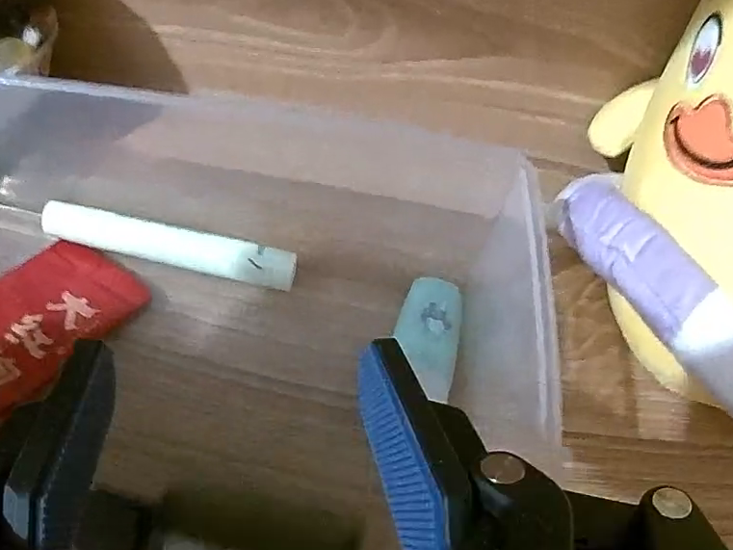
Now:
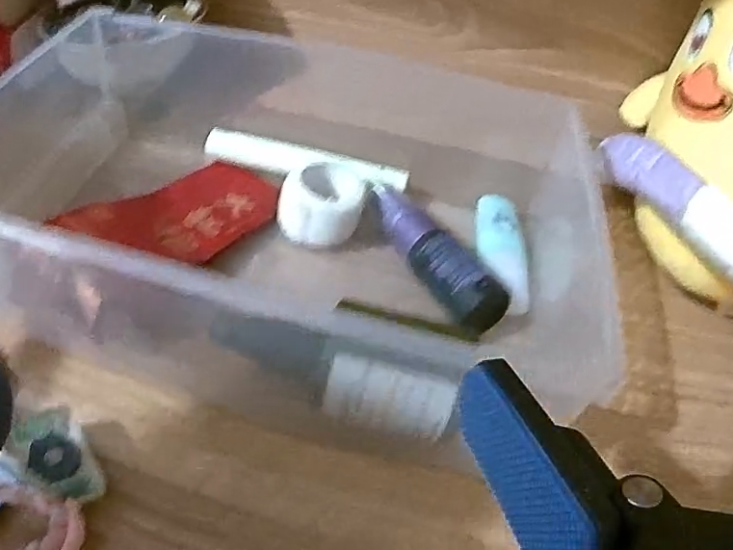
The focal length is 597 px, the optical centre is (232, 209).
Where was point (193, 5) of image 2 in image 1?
[32, 34]
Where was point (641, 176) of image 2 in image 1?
[621, 266]
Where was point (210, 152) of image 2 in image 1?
[49, 232]
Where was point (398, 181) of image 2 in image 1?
[284, 265]
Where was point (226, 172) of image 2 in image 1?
[68, 259]
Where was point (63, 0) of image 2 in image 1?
out of view
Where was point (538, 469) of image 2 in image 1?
on the gripper
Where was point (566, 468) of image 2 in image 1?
on the gripper
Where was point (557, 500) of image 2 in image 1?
on the gripper
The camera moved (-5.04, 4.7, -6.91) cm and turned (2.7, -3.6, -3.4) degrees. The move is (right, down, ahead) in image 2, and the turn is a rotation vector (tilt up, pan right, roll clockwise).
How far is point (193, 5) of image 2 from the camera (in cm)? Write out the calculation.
Match in image 1: (32, 34)
Lens distortion: too large to triangulate
Depth ≈ 34.7 cm
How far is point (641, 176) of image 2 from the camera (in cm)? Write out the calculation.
Match in image 1: (621, 266)
Lens distortion: too large to triangulate
Depth ≈ 21.7 cm
